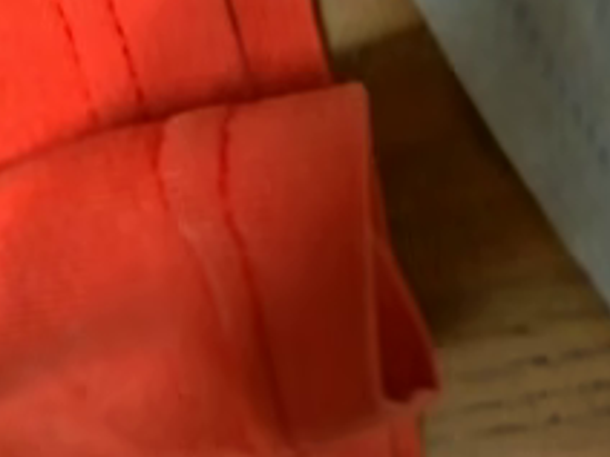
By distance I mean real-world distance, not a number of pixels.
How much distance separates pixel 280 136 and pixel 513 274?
3.3cm

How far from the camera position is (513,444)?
12.2 cm

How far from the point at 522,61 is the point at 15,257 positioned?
6.0cm

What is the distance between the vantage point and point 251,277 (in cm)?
10.5

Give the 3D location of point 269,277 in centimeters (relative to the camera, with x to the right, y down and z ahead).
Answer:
(-0.4, 0.5, 10.5)

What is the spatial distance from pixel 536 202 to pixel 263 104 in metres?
0.032

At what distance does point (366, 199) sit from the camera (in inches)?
4.04

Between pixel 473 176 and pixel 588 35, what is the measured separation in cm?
1.9

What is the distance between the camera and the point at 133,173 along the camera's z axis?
0.345 feet

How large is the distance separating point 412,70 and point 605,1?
0.064 ft

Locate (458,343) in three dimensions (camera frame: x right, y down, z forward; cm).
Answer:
(1.7, 1.4, 11.8)

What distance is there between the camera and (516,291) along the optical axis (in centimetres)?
11.6

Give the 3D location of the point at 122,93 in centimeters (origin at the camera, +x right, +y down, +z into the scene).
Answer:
(-2.2, -1.6, 10.9)

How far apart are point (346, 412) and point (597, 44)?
0.047 m

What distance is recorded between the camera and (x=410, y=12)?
0.350ft

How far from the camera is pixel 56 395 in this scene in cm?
11.1

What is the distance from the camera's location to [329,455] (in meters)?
0.120

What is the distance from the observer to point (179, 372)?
10.9 centimetres
